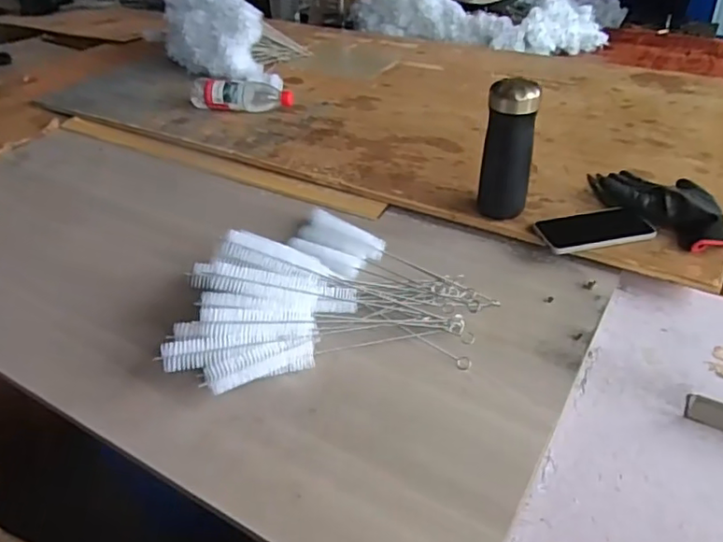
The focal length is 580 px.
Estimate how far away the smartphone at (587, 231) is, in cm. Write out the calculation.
Edges: (542, 240), (648, 221)
Actual size across the line of sight: about 16.0 cm
Apparent size = sqrt((648 - 542)^2 + (240 - 221)^2) = 108 px
Depth = focal length * actual size / apparent size = 580 * 16.0 / 108 = 85.9 cm
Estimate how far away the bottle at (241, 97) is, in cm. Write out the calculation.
Edges: (190, 92), (293, 99)
Actual size across the line of sight: about 22.7 cm
Apparent size = sqrt((293 - 190)^2 + (99 - 92)^2) = 103 px
Depth = focal length * actual size / apparent size = 580 * 22.7 / 103 = 127.8 cm
